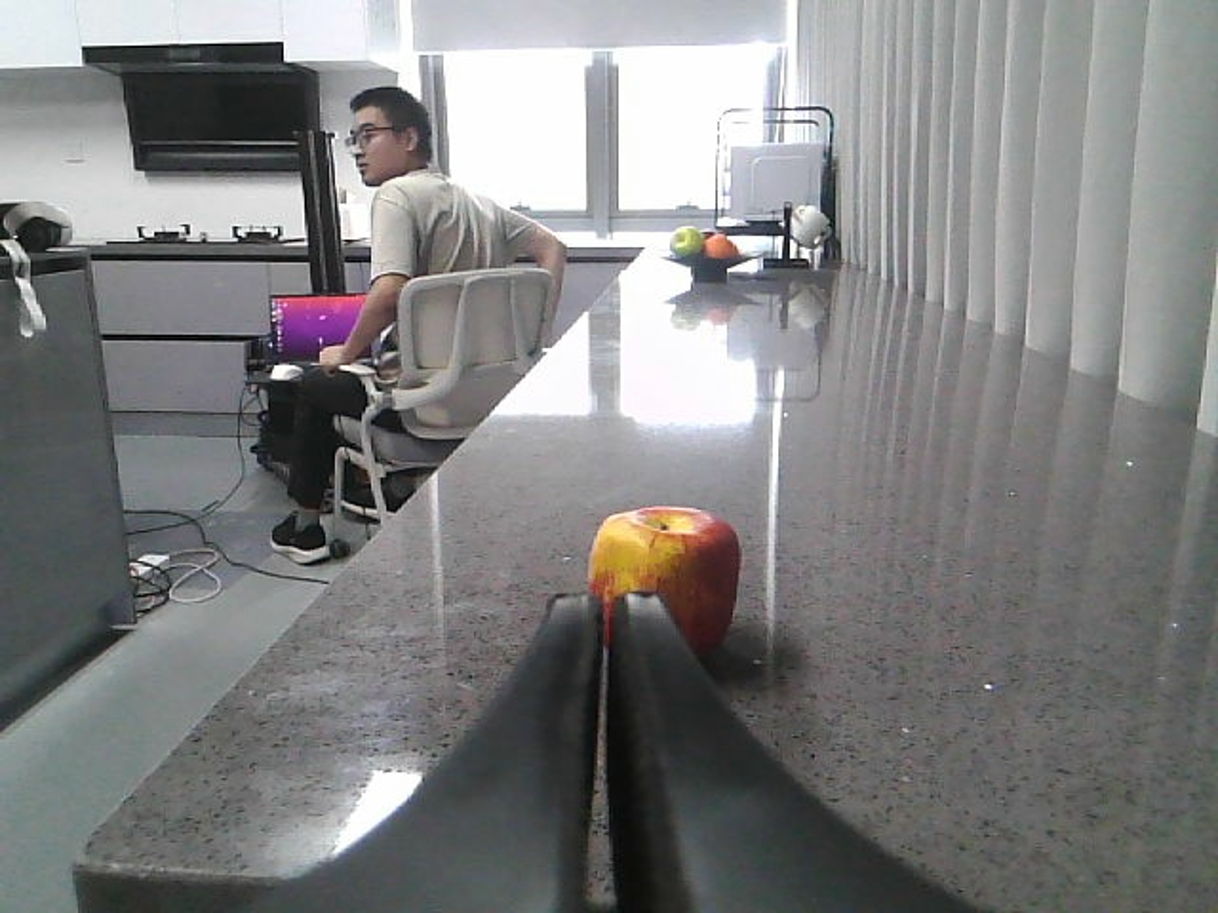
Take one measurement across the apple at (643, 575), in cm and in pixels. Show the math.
True size ≈ 6.6 cm
Endpoints: (589, 568), (736, 587)
Size in the image = √((736 − 589)² + (587 − 568)²) = 148 px
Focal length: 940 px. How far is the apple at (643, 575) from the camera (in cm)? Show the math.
Distance from the camera = focal length × true size / size in the image = 940 × 6.6 / 148 = 41.9 cm
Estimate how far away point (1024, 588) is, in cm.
50.9
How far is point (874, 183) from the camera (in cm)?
234.1
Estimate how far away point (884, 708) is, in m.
0.391
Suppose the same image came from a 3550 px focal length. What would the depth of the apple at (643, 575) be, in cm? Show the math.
Distance from the camera = focal length × true size / size in the image = 3550 × 6.6 / 148 = 158.3 cm
